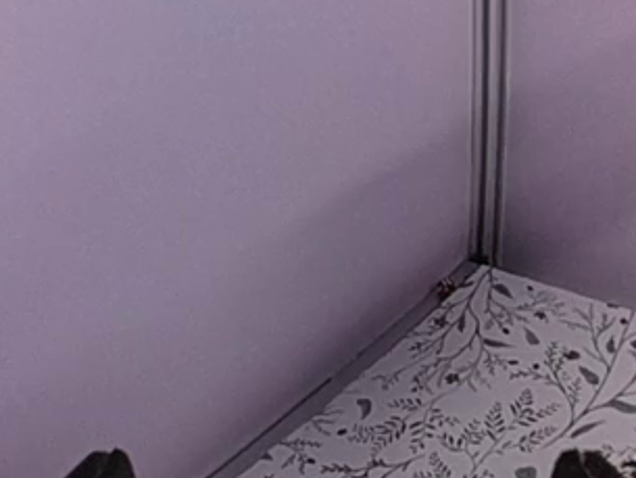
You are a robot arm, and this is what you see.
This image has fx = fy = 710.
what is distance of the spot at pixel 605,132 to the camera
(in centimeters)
Approximately 73.1 centimeters
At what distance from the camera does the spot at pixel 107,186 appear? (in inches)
Approximately 17.5 inches
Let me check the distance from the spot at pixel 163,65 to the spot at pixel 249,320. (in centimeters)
Approximately 23.4 centimeters
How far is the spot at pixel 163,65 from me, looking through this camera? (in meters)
Approximately 0.451 meters
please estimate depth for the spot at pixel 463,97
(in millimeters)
Approximately 771 millimeters
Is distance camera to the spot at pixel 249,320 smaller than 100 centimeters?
Yes
